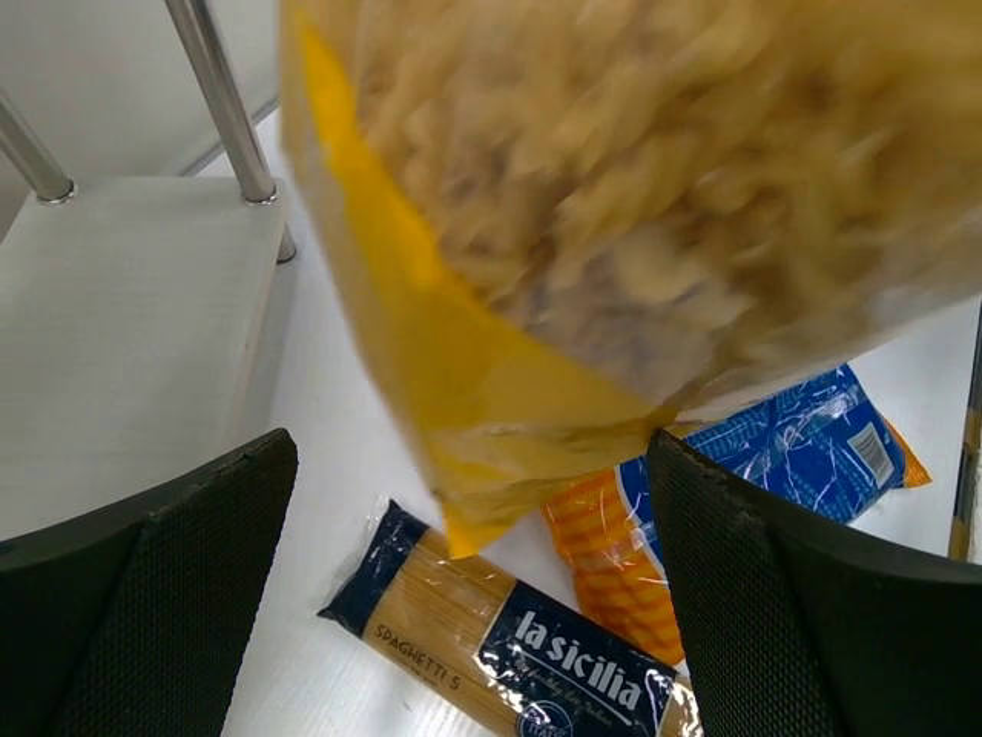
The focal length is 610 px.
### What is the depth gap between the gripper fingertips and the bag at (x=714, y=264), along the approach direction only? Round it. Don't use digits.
one centimetre

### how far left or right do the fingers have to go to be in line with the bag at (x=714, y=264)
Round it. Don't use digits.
right five centimetres

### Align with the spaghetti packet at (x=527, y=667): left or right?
right

